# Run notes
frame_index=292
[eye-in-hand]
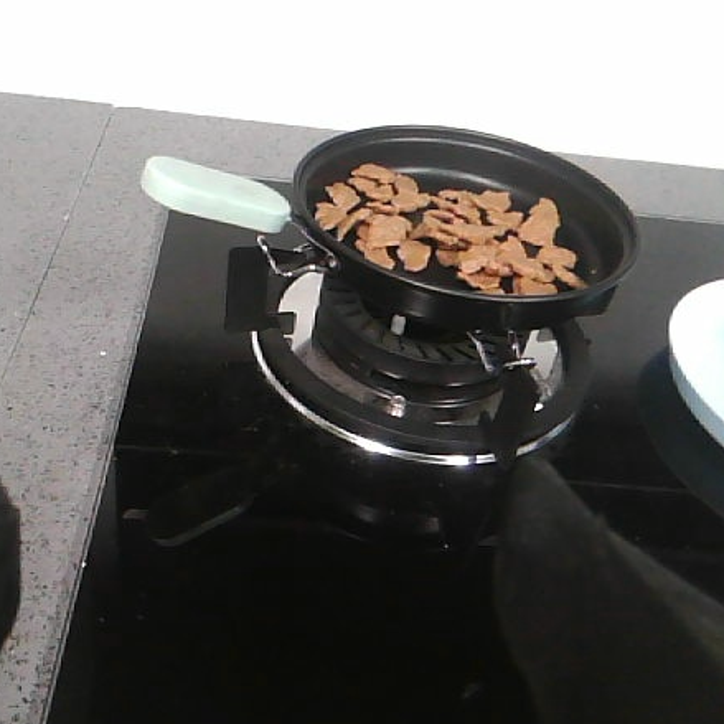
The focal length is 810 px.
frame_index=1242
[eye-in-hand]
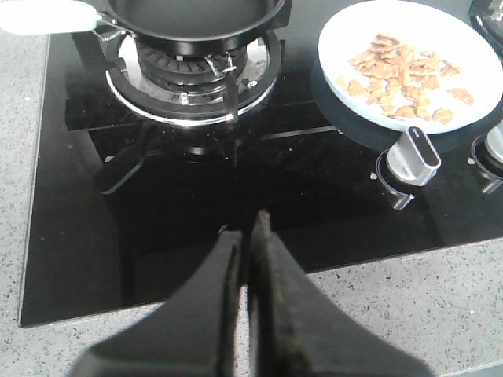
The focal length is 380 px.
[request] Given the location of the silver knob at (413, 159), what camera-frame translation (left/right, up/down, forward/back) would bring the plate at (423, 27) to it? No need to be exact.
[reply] left 63 millimeters / down 151 millimeters / back 125 millimeters
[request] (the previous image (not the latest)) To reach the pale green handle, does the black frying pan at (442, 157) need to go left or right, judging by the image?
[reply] left
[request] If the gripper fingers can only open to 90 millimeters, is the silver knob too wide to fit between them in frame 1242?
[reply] no
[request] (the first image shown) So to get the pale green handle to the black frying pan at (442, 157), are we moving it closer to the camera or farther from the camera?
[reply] farther
